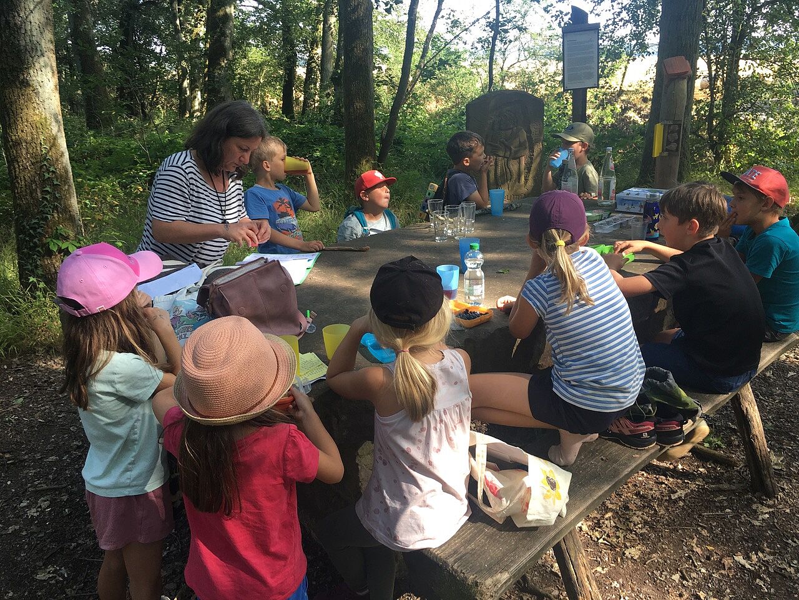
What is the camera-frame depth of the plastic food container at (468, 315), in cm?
244.3
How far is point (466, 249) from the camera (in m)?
3.10
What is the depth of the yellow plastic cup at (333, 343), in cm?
209.8
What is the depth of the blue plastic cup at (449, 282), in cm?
258.2
